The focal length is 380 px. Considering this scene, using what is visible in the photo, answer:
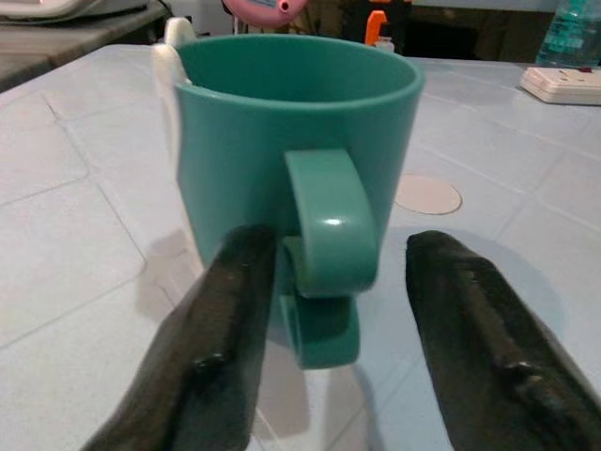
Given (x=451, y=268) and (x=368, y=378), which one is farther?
(x=368, y=378)

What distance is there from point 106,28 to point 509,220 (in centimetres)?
63.7

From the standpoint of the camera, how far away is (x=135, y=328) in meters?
0.151

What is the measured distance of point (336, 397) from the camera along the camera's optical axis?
0.131 metres

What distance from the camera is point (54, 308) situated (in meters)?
0.157

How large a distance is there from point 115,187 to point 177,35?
5.41 inches

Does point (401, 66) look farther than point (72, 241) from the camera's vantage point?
No

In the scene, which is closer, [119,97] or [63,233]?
[63,233]

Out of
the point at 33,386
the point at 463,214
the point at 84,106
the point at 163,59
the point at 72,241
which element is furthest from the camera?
the point at 84,106

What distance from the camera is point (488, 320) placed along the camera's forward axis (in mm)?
62

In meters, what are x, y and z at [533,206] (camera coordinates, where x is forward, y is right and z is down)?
(0.238, 0.148, -0.010)

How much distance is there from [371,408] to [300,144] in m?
0.093

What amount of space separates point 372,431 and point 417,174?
18.3 cm

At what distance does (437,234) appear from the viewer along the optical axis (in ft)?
0.293

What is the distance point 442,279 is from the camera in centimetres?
7.5

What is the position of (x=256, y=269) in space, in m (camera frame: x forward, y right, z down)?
(0.080, -0.009, 0.010)

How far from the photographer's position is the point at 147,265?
0.591 ft

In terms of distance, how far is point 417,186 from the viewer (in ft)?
0.824

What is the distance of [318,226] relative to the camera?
7.7 cm

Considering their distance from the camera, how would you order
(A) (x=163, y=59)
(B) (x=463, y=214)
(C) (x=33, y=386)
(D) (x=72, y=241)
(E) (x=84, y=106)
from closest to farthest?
(A) (x=163, y=59)
(C) (x=33, y=386)
(D) (x=72, y=241)
(B) (x=463, y=214)
(E) (x=84, y=106)

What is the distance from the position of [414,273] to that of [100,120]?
30.6 cm

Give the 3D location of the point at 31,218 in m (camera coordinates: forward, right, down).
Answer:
(0.204, -0.145, -0.002)
